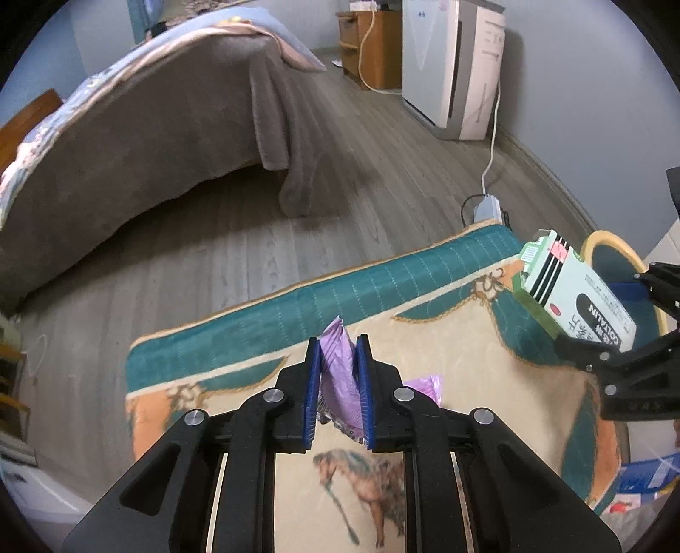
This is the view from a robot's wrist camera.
whats closer to the camera the point at [196, 172] or the point at [478, 203]
point at [196, 172]
What's the depth to the point at [365, 500], in millimetres?
160
I'm trying to tell which is farther from the camera, the point at [179, 91] or the point at [406, 109].
point at [406, 109]
How far away does the point at [434, 197] sit from the point where this was shot, in millimetres?
660
What's the distance from my viewpoint to the point at [128, 337], in millimetres?
502
Q: distance between the point at [196, 172] and the point at [406, 109], in millimetres?
962
How far from the point at [128, 337] is the point at [434, 197], in millimetres?
901
